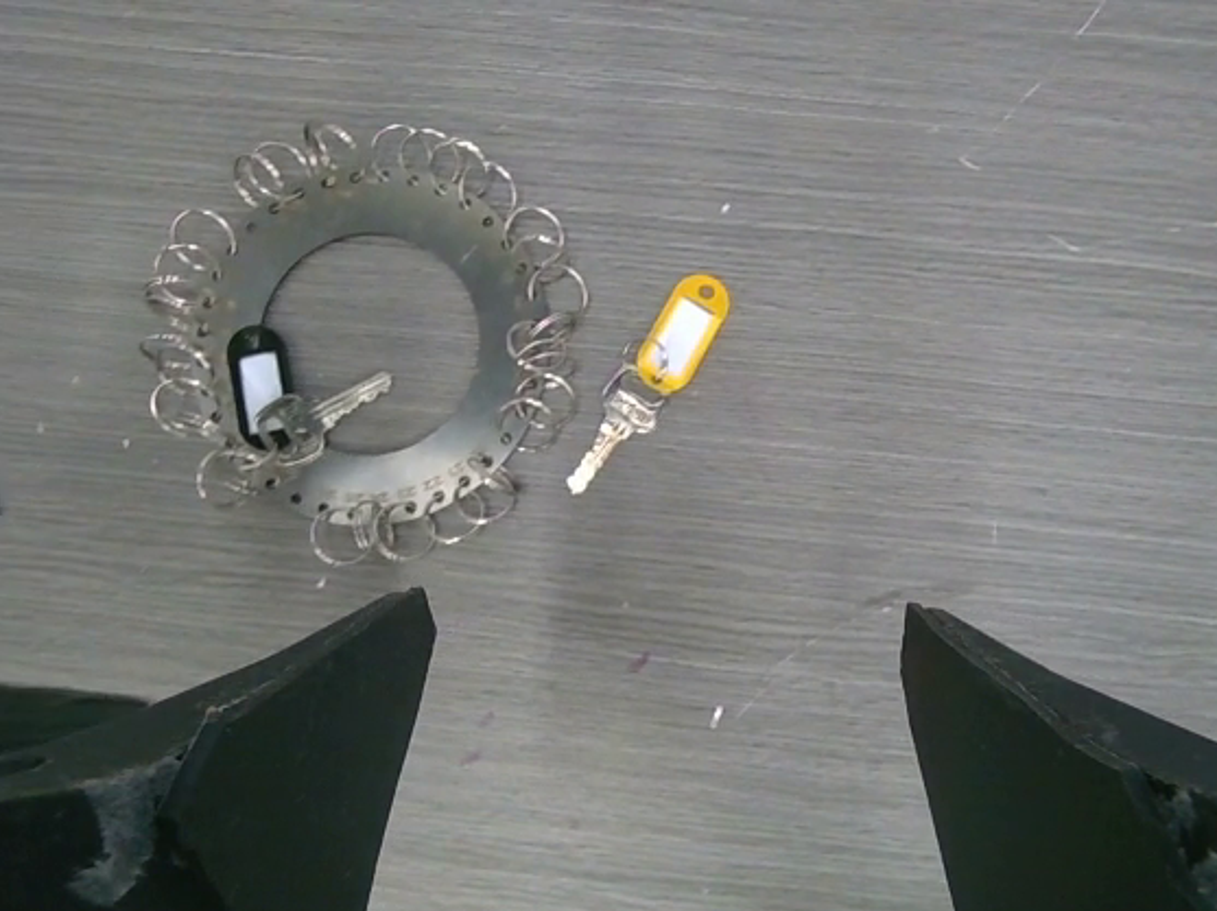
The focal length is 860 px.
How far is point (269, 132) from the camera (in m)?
0.333
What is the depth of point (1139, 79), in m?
0.330
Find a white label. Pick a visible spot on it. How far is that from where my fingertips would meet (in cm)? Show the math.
Where the fingertips would meet: at (660, 626), depth ≈ 14.9 cm
White label: at (680, 337), depth ≈ 32.3 cm
Forward = object depth - fingertip depth = 32.3 - 14.9 = 17.4 cm
Right of the fingertips ≈ 0.4 cm
Down from the fingertips ≈ -8.8 cm
Straight-line distance = √(forward² + right² + down²) = √(17.4² + 0.4² + (-8.8)²) = 19.5 cm
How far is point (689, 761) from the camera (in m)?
0.319
